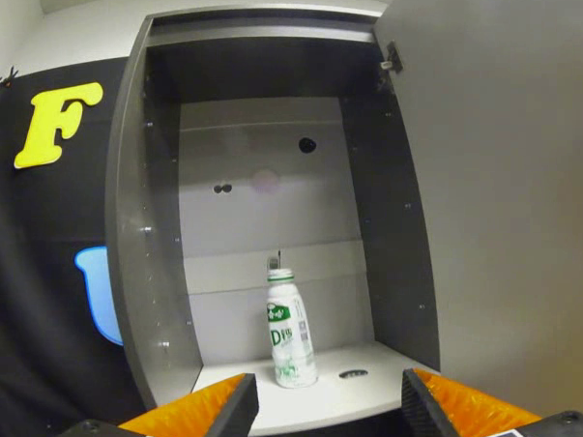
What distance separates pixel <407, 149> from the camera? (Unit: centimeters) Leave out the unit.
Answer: 39.1
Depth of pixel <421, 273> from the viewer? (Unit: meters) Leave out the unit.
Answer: 0.388
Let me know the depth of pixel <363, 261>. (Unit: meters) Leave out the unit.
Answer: 0.613
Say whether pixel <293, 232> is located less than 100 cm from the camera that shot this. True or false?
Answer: true
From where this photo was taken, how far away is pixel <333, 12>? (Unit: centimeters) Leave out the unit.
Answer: 38.8
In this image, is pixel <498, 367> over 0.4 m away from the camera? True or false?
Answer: false
